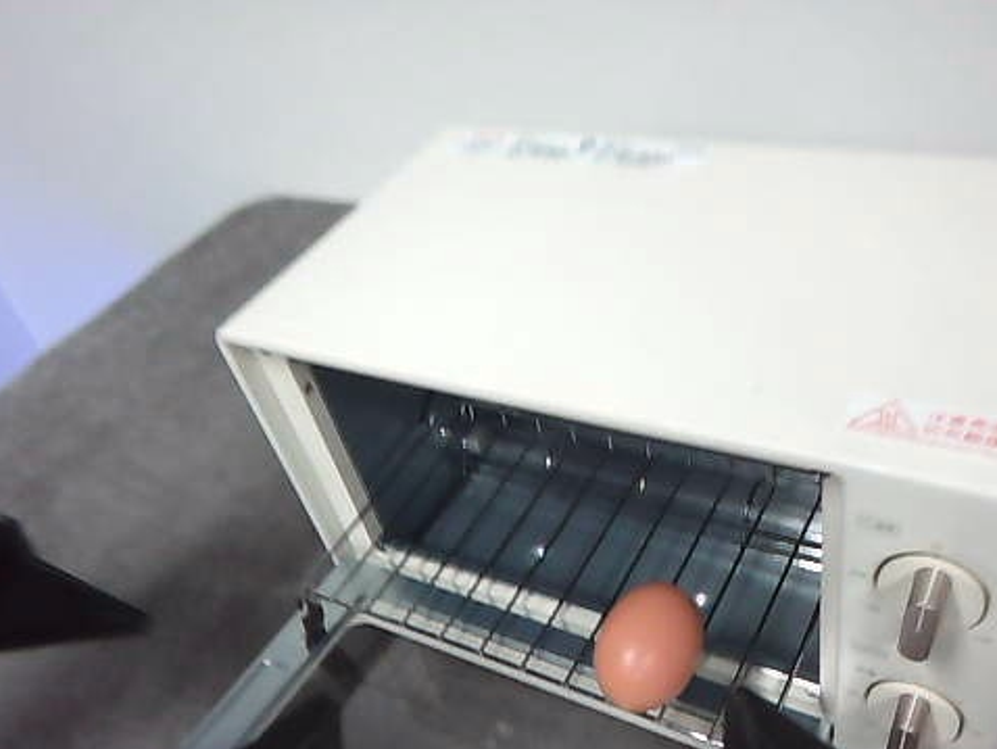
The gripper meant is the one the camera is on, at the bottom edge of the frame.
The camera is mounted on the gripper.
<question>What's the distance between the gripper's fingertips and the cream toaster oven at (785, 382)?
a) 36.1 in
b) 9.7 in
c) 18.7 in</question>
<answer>b</answer>
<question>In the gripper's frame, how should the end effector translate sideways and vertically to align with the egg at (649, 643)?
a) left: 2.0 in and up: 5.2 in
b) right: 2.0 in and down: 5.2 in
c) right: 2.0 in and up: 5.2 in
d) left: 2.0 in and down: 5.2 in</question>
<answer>b</answer>
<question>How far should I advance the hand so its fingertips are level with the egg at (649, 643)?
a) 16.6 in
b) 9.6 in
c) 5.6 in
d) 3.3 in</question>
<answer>b</answer>
